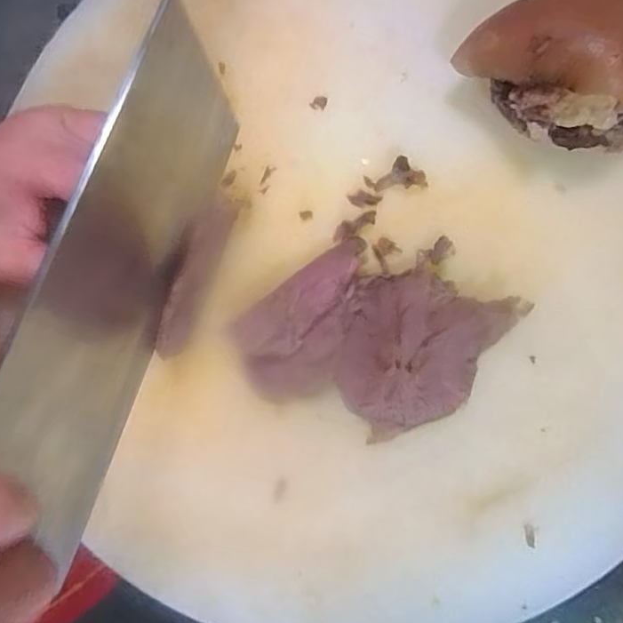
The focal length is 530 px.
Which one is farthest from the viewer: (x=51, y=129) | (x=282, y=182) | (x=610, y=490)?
(x=282, y=182)

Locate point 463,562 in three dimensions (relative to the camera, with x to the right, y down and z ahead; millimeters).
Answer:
(66, 107, 230)

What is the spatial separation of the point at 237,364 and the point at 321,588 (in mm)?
103

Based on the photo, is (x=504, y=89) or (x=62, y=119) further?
(x=504, y=89)

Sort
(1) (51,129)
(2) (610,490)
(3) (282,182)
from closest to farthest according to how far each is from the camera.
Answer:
(1) (51,129)
(2) (610,490)
(3) (282,182)

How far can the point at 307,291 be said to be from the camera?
23.7 cm

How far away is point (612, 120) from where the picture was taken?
0.702 ft

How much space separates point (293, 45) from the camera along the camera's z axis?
0.273m

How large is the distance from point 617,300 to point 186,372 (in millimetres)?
203

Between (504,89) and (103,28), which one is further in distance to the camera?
(103,28)

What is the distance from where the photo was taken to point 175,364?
25.4 cm

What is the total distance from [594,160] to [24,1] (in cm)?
161.4

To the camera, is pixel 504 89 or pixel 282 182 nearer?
pixel 504 89

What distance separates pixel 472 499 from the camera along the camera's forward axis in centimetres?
23.2

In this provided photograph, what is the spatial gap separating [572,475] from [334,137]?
7.59 inches

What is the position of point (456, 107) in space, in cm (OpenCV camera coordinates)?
(7.3, -10.4, 25.8)

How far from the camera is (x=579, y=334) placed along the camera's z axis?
0.774 ft

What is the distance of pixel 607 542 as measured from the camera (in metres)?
0.226

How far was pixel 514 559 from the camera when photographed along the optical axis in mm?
228

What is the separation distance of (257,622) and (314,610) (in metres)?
0.026

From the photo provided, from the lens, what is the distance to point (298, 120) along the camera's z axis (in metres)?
0.268

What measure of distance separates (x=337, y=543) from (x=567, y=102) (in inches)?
8.40

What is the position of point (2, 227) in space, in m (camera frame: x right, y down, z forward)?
(-0.122, -0.034, 0.217)
